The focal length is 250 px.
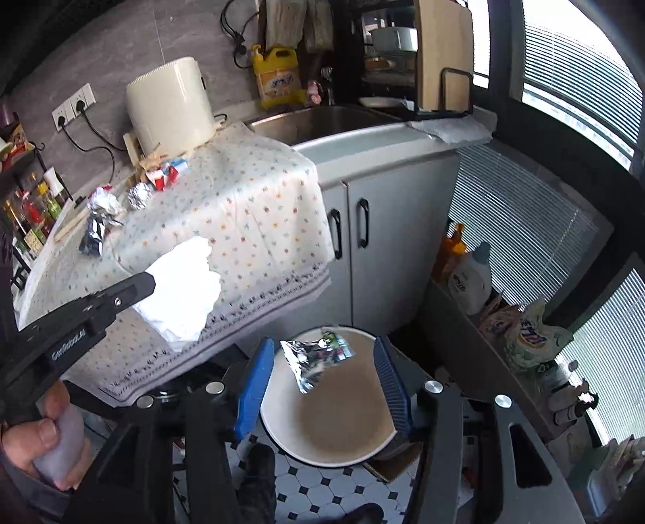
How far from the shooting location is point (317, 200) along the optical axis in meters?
0.36

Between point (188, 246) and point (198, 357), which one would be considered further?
point (198, 357)

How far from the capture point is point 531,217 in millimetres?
475

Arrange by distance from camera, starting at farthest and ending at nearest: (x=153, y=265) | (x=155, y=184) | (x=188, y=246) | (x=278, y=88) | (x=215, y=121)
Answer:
1. (x=278, y=88)
2. (x=215, y=121)
3. (x=155, y=184)
4. (x=188, y=246)
5. (x=153, y=265)

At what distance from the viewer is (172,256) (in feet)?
0.60

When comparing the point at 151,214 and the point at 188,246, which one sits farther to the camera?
the point at 151,214

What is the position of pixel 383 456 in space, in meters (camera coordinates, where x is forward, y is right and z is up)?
(0.579, 0.182, -0.538)

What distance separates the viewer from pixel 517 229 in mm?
537

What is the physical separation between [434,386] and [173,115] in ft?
2.17

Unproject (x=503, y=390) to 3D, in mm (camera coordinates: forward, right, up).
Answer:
(616, 624, -393)

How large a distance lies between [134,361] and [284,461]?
0.77m

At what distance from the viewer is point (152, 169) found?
348 millimetres

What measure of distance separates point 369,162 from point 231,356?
58.6 cm

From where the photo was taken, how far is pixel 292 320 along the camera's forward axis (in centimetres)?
61.3

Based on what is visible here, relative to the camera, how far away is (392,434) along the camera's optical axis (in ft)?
0.98

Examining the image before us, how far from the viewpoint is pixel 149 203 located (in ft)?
1.15

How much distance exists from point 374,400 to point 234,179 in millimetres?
533
